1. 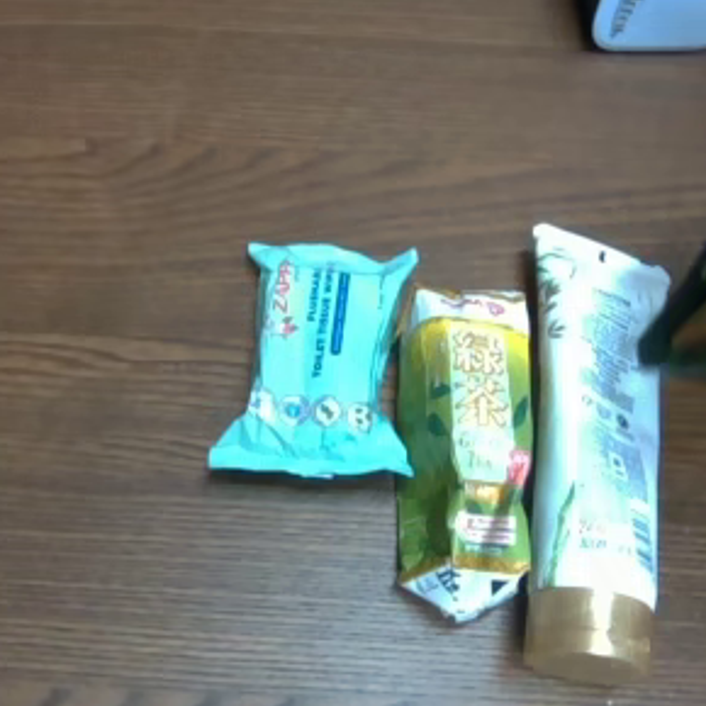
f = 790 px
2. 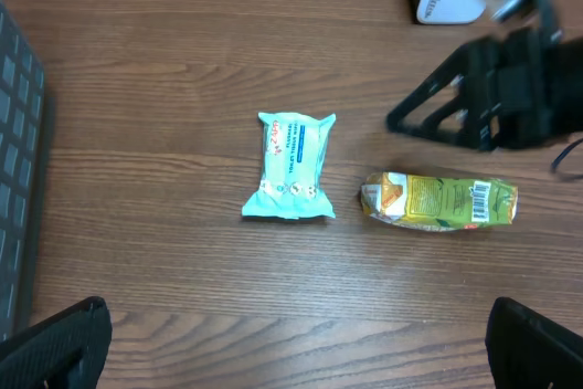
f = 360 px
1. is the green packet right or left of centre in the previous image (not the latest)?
right
